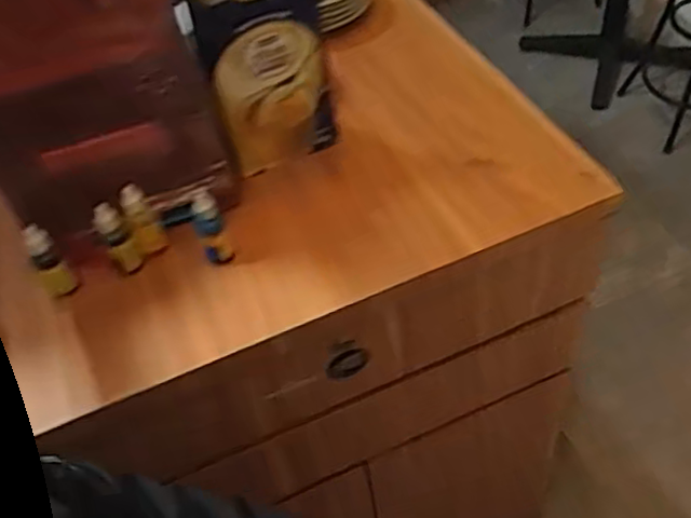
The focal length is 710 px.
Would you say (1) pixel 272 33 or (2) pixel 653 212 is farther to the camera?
(2) pixel 653 212

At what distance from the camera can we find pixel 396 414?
2.989 ft

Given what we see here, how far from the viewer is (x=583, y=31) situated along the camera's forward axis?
104.48 inches

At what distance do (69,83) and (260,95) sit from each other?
0.185 m

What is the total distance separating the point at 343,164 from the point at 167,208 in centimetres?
19.6

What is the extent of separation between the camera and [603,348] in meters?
1.852

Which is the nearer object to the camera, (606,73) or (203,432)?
(203,432)

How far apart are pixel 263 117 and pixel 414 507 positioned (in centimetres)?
61.8

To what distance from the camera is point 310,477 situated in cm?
91.3

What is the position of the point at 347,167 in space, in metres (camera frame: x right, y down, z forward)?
(0.002, -0.100, 0.786)

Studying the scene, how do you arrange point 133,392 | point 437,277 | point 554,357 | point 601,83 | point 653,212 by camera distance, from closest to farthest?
1. point 133,392
2. point 437,277
3. point 554,357
4. point 653,212
5. point 601,83

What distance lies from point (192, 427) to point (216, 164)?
10.35 inches

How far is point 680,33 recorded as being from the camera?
7.560 ft

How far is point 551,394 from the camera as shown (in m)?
0.988

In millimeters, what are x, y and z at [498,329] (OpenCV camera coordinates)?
(178, 82, 832)

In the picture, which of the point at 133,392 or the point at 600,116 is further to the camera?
the point at 600,116

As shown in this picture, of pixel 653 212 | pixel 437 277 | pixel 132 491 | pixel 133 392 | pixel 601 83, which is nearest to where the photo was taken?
pixel 132 491

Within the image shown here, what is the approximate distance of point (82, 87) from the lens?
0.658m

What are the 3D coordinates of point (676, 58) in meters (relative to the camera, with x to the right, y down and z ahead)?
(1.108, -0.670, 2.390)

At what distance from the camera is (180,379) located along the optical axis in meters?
0.642

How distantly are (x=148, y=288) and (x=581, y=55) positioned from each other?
230.1 centimetres

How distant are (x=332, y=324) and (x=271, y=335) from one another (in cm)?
6.3

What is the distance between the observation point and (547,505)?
1466 millimetres
